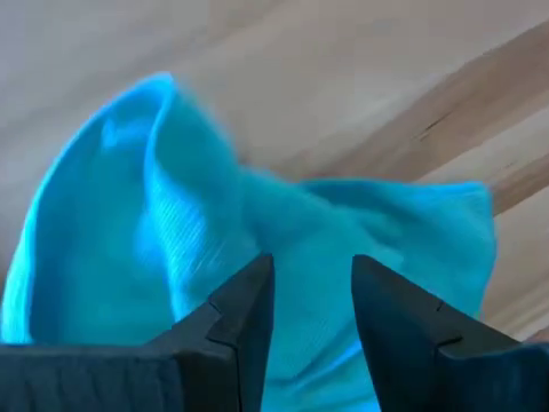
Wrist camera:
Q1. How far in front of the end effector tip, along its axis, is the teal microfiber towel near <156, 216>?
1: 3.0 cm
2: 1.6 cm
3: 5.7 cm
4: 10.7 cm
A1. 1: 3.0 cm

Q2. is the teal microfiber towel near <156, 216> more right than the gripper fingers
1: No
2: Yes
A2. 1: No

